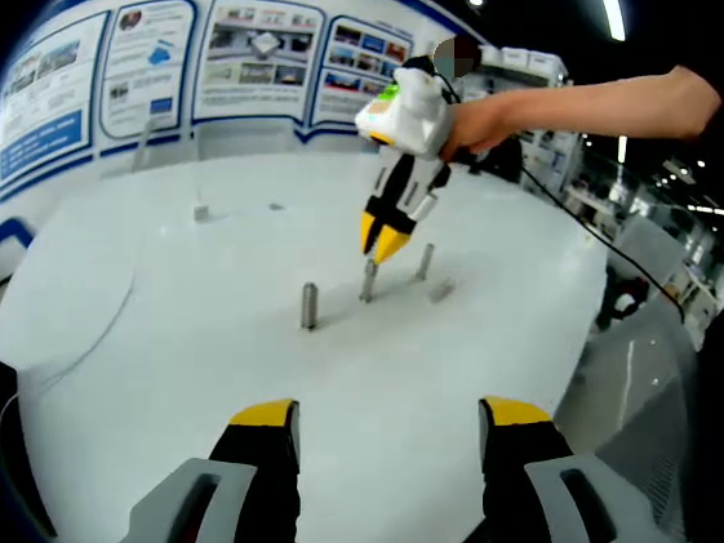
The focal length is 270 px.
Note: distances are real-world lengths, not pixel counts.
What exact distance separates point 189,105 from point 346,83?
1.364m

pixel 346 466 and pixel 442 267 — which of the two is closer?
pixel 346 466

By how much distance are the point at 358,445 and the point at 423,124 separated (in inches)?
10.95

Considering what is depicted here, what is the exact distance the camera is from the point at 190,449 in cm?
15.4

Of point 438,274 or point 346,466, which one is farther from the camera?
point 438,274

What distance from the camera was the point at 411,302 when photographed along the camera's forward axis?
0.362 meters

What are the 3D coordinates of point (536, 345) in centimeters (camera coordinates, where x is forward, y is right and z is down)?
(32.1, 24.4, 10.5)

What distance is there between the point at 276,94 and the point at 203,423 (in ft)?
7.515

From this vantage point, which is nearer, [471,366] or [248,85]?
[471,366]

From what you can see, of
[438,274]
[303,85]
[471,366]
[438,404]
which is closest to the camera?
[438,404]

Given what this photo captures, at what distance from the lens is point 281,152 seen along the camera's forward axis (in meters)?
1.049

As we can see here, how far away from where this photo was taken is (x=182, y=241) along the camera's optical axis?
39.3cm

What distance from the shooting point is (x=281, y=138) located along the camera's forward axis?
1.021 m

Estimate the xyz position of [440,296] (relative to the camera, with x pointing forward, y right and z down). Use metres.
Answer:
(0.379, 0.112, 0.035)

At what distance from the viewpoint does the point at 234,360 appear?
241 millimetres

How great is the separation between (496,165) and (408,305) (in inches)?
90.27

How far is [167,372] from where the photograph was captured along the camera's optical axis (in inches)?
8.13

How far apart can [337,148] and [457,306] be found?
2.419m

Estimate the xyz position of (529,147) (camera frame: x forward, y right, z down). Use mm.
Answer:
(1980, 1510, -1152)

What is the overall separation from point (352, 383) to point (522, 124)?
32.7cm

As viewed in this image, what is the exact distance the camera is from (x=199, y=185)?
0.621 metres

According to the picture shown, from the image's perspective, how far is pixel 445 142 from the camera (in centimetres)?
25.3

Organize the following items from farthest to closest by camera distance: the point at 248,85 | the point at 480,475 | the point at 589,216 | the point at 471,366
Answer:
the point at 589,216, the point at 248,85, the point at 471,366, the point at 480,475
